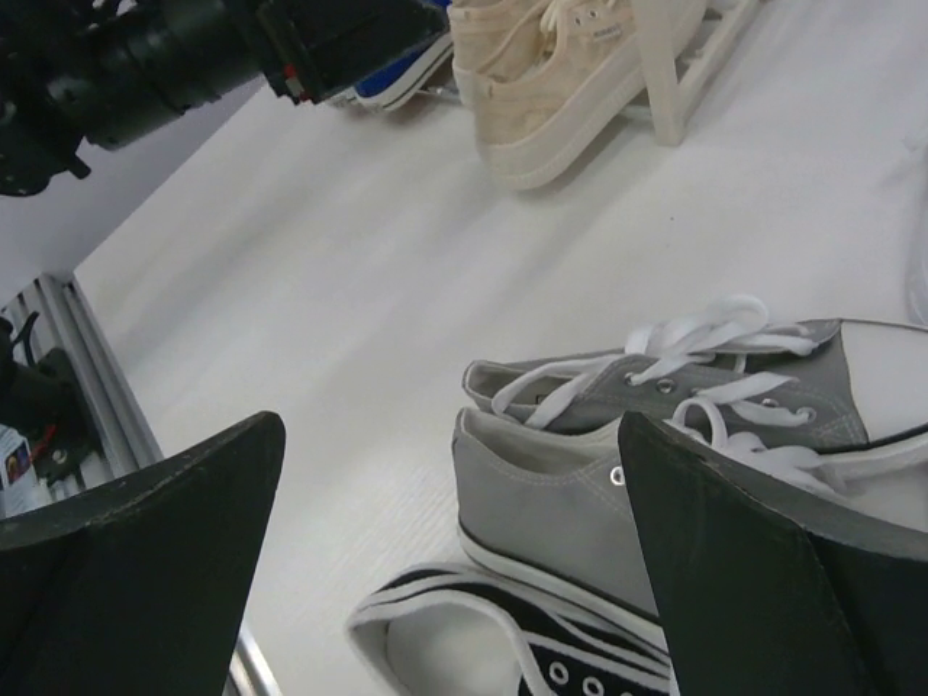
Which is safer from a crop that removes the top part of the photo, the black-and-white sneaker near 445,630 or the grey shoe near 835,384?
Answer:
the black-and-white sneaker
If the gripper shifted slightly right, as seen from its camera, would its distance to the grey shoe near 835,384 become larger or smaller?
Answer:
smaller
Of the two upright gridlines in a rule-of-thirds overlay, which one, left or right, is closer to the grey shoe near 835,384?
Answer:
right
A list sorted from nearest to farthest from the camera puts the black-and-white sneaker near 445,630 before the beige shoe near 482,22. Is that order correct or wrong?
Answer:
correct
